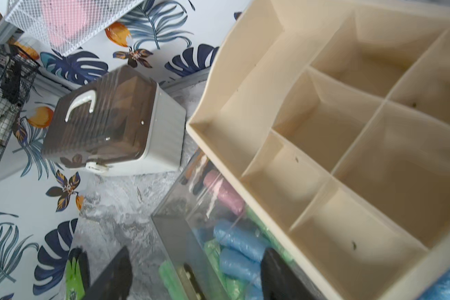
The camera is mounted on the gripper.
Align with the blue roll near (236,239): left or right? Tell me briefly.
Right, no doubt.
Which way should I jog the tool to line it up with the beige organizer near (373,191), left or right? Answer in a sentence.
That's right.
